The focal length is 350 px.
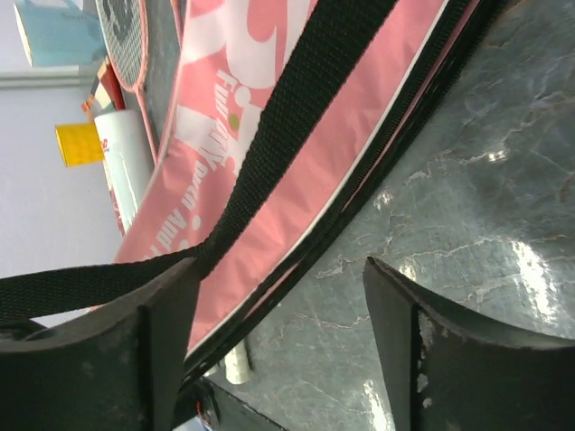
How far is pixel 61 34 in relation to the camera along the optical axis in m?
0.505

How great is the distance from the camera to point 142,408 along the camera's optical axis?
90 mm

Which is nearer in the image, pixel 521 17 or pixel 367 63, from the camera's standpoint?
pixel 521 17

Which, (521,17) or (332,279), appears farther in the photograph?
(332,279)

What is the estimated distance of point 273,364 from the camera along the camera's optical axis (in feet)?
1.220

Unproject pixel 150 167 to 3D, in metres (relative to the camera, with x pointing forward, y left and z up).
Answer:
(0.493, 0.192, 0.067)

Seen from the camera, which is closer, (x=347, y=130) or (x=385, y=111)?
(x=385, y=111)

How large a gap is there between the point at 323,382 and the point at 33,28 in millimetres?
580

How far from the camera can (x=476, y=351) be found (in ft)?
0.210

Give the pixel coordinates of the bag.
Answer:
[297, 153]

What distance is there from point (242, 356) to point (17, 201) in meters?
0.733

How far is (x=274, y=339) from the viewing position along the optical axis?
355 millimetres

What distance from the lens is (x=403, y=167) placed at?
18.4 centimetres

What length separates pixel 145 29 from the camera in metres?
0.403

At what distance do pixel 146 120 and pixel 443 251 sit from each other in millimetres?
428

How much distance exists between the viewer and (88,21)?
52.7cm

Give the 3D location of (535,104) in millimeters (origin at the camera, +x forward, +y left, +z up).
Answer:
(131, -93, 42)

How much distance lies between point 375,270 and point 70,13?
61.2 cm
